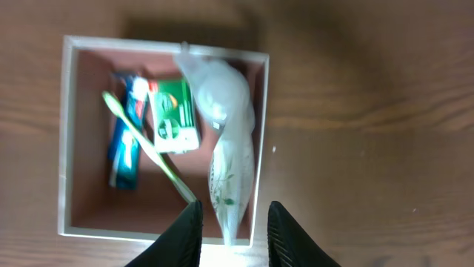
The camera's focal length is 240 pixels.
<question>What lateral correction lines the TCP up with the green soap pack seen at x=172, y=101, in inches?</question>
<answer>3.0in left.</answer>
